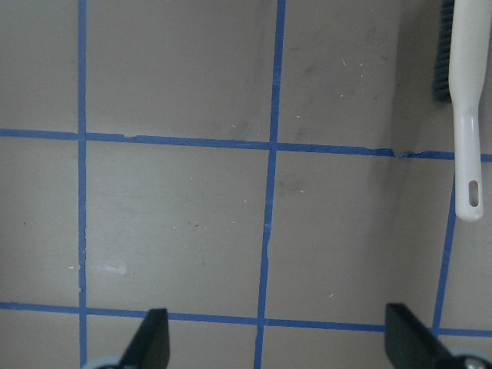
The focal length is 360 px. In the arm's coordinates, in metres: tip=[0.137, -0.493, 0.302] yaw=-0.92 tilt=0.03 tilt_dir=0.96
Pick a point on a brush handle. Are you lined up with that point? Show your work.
Brush handle: pixel (472, 14)
Going straight down, the gripper lands at: (261, 212)
Gap right in the picture ≈ 0.228 m
Gap up in the picture ≈ 0.217 m
Picture right, in the arm's axes = (cos(yaw), sin(yaw)) = (cos(-0.92), sin(-0.92)) = (0.606, -0.796)
Picture up, in the arm's axes = (-sin(yaw), cos(yaw)) = (0.796, 0.606)
Move = gap right × picture right + gap up × picture up = 0.228 × (0.606, -0.796) + 0.217 × (0.796, 0.606) = (0.311, -0.050) m
New position = tip + move = (0.137, -0.493) + (0.311, -0.050) = (0.448, -0.543) m
Distance to move = √(0.311² + (-0.050)²) = 0.315 m
Lined up (within 0.02 m)? 0.315 ≥ 0.02, so no
